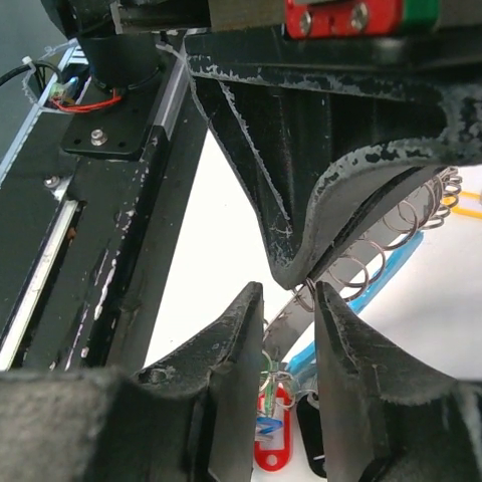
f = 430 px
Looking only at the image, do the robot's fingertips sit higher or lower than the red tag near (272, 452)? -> Higher.
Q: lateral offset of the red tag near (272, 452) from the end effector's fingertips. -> Left by 1.1 cm.
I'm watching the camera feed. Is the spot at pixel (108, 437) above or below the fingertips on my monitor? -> Below.
